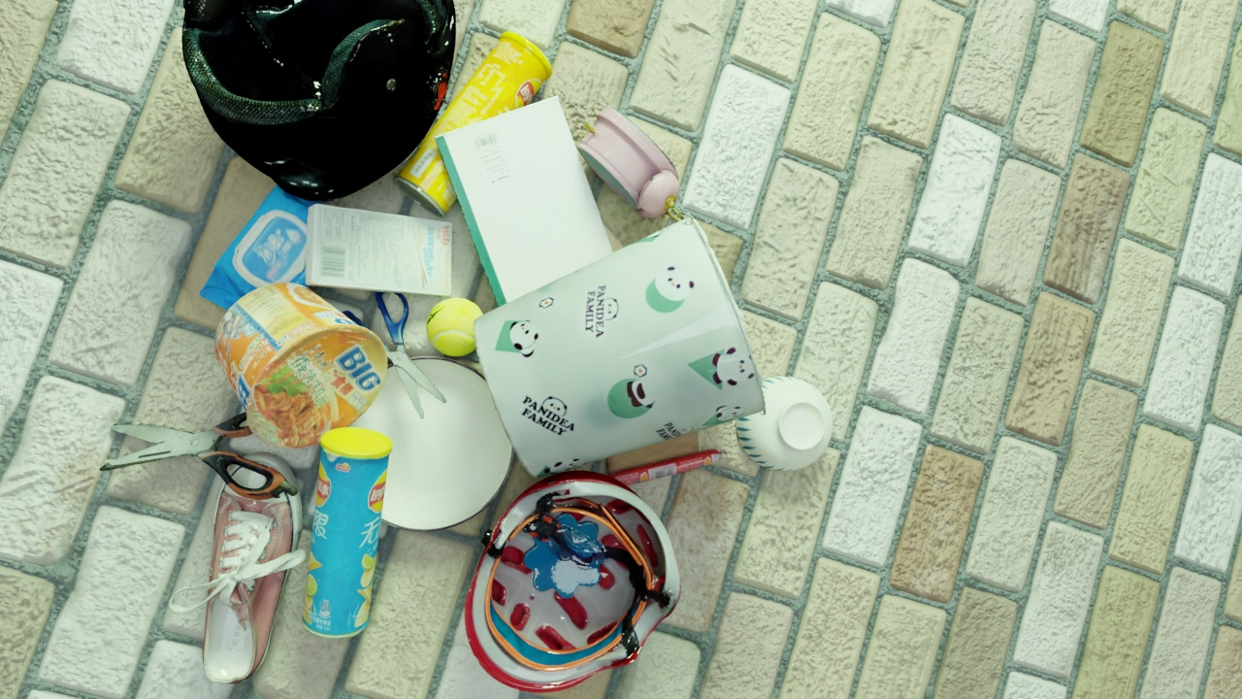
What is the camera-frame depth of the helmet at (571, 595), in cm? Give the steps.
Edge pixels: (569, 470), (568, 689)
Actual size parallel to the image plane: about 23.8 cm
Size in pixels = sqrt((569 - 568)^2 + (689 - 470)^2) = 219 px
Focal length: about 890 px
Depth = focal length * actual size / size in pixels = 890 * 23.8 / 219 = 96.7 cm
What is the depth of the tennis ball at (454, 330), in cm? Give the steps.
Edge pixels: (454, 297), (454, 357)
Actual size parallel to the image plane: about 6.7 cm
Size in pixels = 357 - 297 = 60 px
Depth = focal length * actual size / size in pixels = 890 * 6.7 / 60 = 99.4 cm
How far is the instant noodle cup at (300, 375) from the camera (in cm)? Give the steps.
Edge pixels: (216, 358), (388, 358)
Actual size parallel to the image plane: about 17.5 cm
Size in pixels = 388 - 216 = 172 px
Depth = focal length * actual size / size in pixels = 890 * 17.5 / 172 = 90.6 cm
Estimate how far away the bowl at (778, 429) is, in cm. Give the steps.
Edge pixels: (735, 423), (832, 423)
Actual size parallel to the image plane: about 11.6 cm
Size in pixels = 832 - 735 = 97 px
Depth = focal length * actual size / size in pixels = 890 * 11.6 / 97 = 106.4 cm
